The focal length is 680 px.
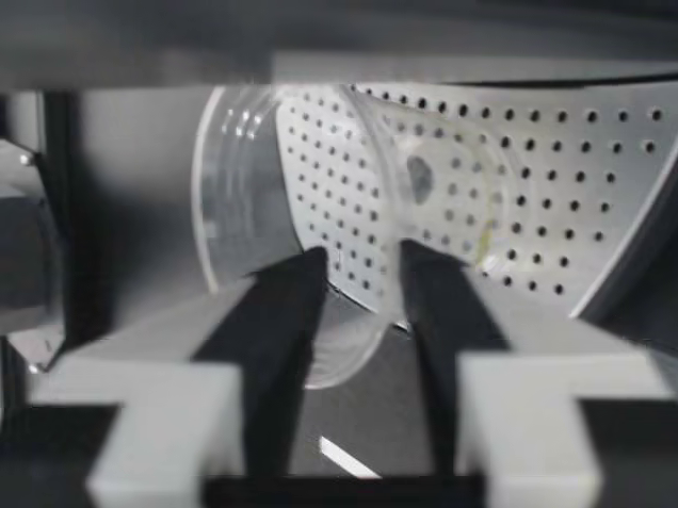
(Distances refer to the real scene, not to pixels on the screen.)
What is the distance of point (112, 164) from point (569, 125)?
39.5 centimetres

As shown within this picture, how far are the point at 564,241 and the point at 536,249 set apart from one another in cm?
1.0

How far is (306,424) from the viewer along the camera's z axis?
365 millimetres

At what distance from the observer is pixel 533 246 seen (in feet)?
0.71

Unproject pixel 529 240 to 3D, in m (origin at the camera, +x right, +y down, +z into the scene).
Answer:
(0.060, -0.004, 0.216)

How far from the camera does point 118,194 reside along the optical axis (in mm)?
511

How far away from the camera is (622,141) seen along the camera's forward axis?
190 mm

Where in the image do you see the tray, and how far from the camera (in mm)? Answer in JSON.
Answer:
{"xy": [551, 179], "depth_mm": 210}

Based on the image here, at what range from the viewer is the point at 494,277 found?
0.23 meters

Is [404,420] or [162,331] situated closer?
[162,331]

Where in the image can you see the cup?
(253, 179)

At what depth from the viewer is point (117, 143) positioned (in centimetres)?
50.4

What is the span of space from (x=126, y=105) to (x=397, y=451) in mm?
318

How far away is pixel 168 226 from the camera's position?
45.8 centimetres

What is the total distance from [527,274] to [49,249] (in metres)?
0.46

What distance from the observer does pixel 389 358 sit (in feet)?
1.02

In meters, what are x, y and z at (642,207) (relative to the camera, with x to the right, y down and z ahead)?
(0.084, -0.013, 0.189)

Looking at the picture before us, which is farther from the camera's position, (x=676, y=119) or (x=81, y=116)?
(x=81, y=116)
